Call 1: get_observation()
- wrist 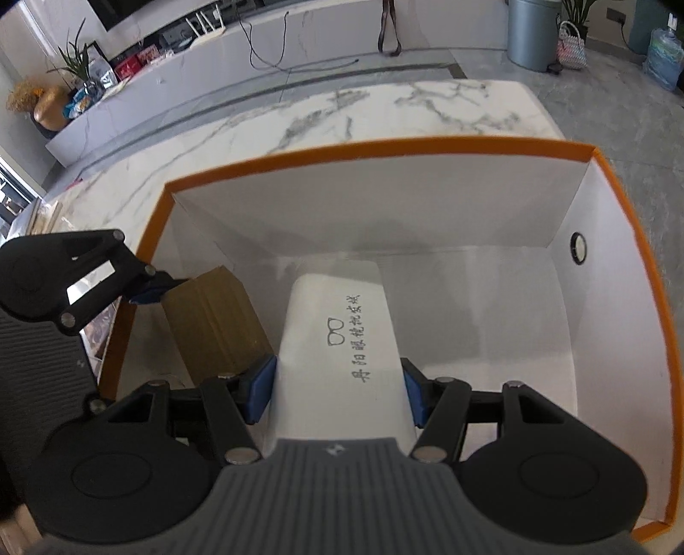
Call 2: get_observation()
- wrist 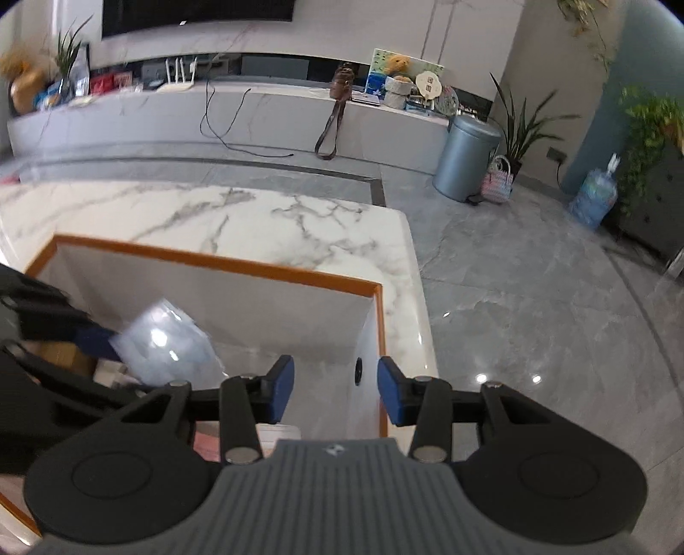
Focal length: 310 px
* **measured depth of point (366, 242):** 17.6 inches
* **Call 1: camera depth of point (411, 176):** 7.3 inches
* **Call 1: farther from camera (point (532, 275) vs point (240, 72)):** point (240, 72)
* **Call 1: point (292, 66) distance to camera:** 52.1 inches
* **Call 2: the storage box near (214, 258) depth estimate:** 8.5 inches
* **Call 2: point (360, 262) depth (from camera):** 16.3 inches
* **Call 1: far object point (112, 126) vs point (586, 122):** point (112, 126)
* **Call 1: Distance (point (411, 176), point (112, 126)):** 88.7 inches
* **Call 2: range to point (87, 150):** 54.7 inches
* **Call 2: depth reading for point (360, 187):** 55.0 inches
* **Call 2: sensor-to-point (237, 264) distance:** 8.6 inches
